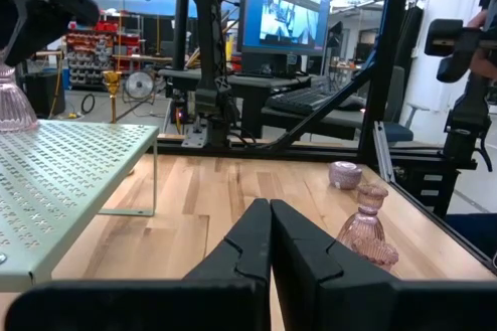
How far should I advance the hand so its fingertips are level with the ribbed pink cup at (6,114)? 9.3 in
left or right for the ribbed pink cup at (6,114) left
